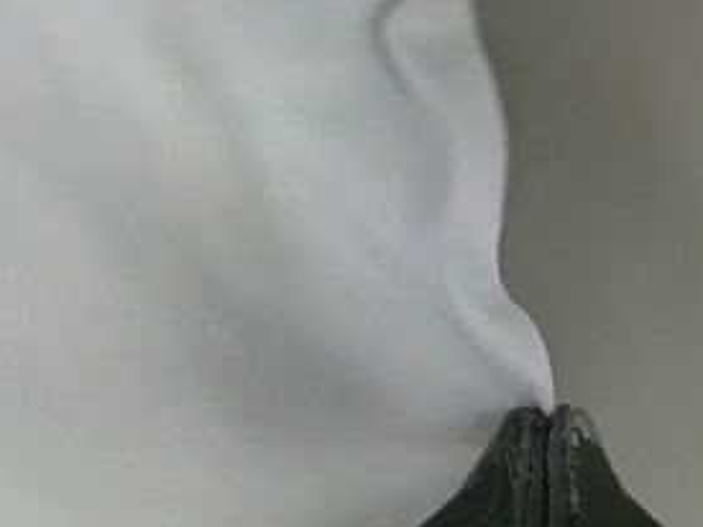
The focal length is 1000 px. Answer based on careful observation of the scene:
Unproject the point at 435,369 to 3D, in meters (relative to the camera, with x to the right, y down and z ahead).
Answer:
(0.013, 0.016, 0.152)

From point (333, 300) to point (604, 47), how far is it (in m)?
0.057

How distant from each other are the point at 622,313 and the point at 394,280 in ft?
0.120

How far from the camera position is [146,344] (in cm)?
16.0

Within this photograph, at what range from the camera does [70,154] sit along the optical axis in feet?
0.520

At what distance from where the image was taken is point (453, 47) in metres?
0.149

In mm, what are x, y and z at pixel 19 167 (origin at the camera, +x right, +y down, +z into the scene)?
(-48, -14, 160)

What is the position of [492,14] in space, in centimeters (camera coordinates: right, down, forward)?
(2.2, -3.8, 15.3)

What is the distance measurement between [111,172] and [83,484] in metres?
0.049

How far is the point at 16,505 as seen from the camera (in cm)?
16.6

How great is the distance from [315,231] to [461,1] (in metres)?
0.040

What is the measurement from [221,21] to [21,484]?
7.8 centimetres

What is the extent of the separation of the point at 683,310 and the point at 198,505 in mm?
82

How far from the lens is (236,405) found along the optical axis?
6.24 inches

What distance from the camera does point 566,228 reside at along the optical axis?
0.154 meters

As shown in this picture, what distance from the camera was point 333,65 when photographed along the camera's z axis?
0.150 metres

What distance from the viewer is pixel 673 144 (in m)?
0.151

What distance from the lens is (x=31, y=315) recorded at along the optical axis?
162mm
